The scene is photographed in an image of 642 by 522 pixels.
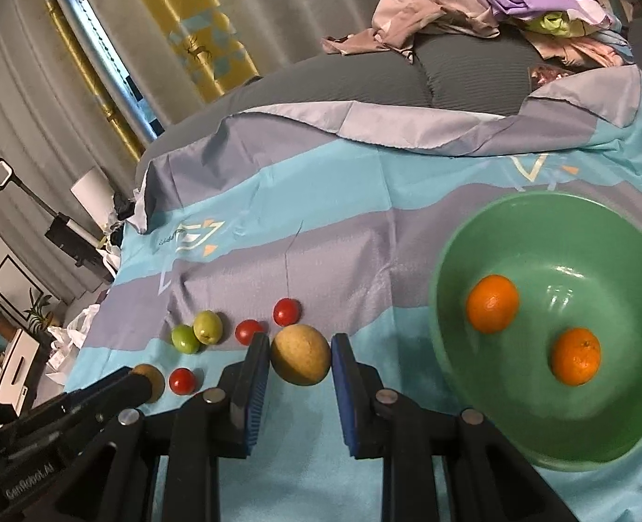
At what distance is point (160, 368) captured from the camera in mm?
288

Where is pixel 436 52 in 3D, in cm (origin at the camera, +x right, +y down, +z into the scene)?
(23.2, -40.6, 41.5)

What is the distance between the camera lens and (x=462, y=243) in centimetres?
19.3

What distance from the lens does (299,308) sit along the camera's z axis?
0.986 ft

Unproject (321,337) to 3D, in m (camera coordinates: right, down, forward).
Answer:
(0.000, 0.032, 0.119)

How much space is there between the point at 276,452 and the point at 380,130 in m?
0.485

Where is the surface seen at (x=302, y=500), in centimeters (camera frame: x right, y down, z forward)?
(-1.0, 16.6, 14.8)

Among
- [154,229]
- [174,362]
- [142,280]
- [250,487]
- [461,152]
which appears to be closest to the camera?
[250,487]

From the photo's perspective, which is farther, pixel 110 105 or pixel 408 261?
pixel 110 105

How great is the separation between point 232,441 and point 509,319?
202mm

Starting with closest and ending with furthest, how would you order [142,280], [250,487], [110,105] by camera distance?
[250,487] → [142,280] → [110,105]

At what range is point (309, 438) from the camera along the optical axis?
19.6 cm

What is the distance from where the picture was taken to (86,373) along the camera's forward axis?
1.157 feet

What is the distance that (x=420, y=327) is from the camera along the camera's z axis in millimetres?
205

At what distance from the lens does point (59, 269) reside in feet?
4.943

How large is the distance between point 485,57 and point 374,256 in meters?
0.484

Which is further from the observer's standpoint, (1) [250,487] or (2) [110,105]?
(2) [110,105]

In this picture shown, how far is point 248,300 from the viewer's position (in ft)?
1.077

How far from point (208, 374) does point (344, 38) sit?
2.427 ft

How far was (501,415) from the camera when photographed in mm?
147

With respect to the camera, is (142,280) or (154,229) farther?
(154,229)

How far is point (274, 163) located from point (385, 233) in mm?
358

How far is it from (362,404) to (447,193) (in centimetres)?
32.2
